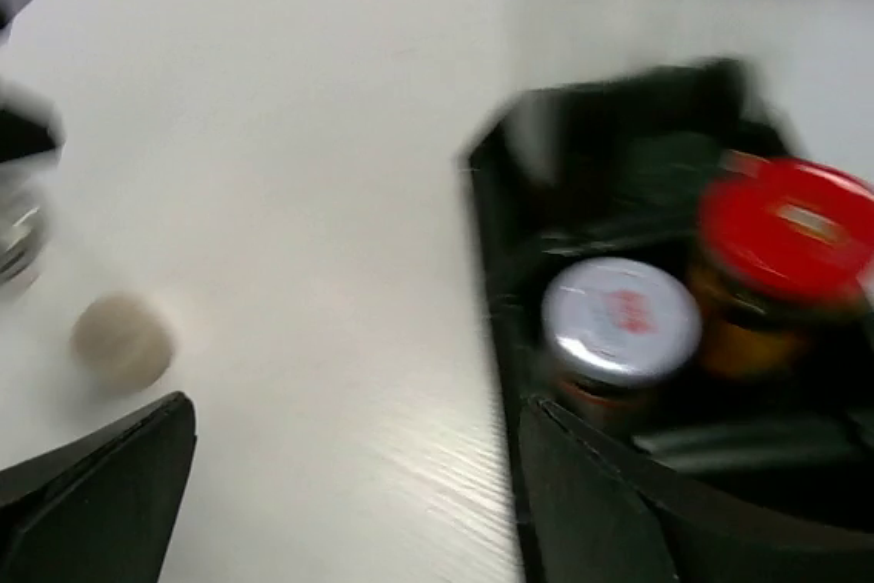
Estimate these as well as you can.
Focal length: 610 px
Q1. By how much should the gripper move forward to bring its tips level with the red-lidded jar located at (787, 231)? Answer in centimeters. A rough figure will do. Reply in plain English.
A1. The axial distance from the jaws to the red-lidded jar located at (787, 231) is 10 centimeters.

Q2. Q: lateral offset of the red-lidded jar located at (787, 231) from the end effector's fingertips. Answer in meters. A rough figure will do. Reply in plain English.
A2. The left-right offset of the red-lidded jar located at (787, 231) with respect to the end effector is 0.16 meters right.

